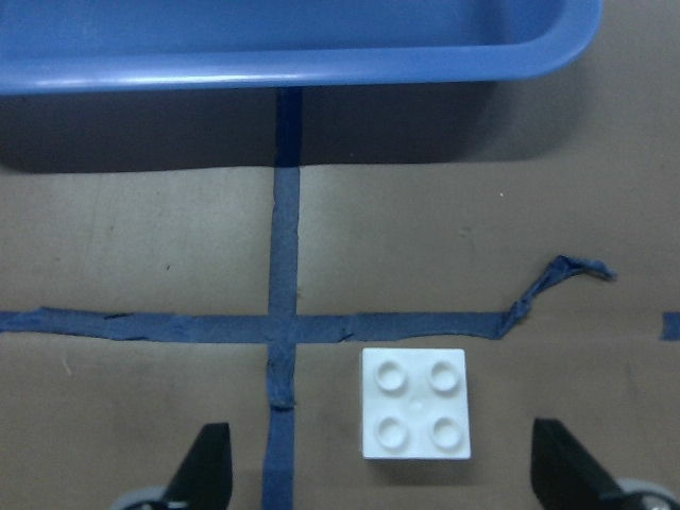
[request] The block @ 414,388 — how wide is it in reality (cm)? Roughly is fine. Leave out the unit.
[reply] 3
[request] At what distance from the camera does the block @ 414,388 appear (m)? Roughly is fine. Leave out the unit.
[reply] 0.15
